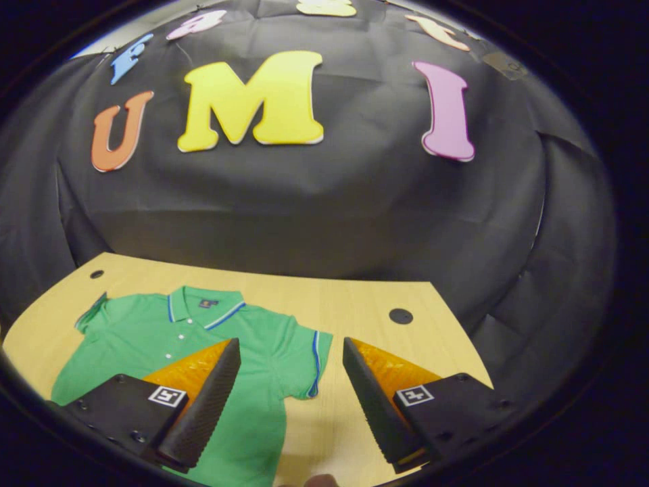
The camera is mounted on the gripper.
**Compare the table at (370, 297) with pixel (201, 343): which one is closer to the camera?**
pixel (201, 343)

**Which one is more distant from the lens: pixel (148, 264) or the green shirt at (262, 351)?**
pixel (148, 264)

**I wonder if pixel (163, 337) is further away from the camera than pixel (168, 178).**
Nope.

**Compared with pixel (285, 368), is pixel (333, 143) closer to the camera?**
Nope.

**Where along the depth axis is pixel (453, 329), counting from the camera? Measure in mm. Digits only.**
373

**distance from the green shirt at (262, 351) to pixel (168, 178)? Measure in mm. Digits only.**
502

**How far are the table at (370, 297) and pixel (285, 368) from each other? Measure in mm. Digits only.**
272

